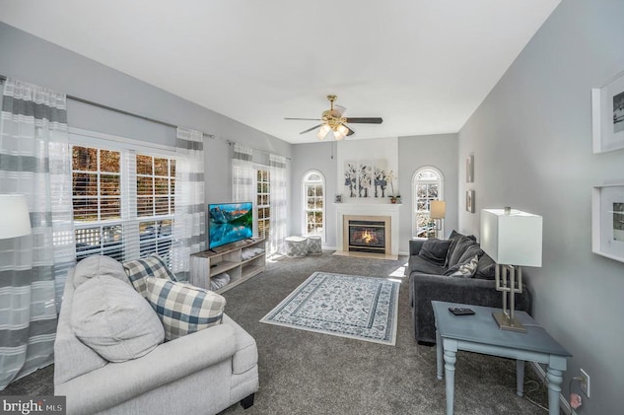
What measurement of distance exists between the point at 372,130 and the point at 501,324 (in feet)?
15.0

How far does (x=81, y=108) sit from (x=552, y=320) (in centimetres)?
458

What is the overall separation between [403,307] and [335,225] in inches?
144

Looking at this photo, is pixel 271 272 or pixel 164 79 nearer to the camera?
pixel 164 79

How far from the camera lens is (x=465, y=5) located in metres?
1.88

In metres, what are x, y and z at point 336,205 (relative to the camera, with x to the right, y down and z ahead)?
(0.63, -0.05, 6.66)

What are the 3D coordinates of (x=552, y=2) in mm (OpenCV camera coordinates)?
(1707, -1454, 1845)

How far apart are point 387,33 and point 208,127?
10.1 feet

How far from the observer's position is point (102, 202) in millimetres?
2865

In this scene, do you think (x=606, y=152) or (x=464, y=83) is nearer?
(x=606, y=152)

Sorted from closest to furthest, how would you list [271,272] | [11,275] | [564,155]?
1. [564,155]
2. [11,275]
3. [271,272]

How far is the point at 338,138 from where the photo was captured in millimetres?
3799

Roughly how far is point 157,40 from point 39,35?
1.01 meters

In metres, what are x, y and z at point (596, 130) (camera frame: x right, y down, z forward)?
(1.61, -0.43, 1.47)

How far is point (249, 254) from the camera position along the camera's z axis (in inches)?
186

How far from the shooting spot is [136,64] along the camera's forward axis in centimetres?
279

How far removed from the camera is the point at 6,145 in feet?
7.03

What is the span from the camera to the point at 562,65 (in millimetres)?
1812

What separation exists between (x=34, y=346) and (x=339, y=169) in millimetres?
5887

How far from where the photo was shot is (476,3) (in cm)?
187

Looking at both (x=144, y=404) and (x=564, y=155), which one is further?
(x=564, y=155)

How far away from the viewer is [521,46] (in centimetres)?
240

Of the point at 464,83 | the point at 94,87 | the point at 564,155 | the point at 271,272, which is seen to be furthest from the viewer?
the point at 271,272
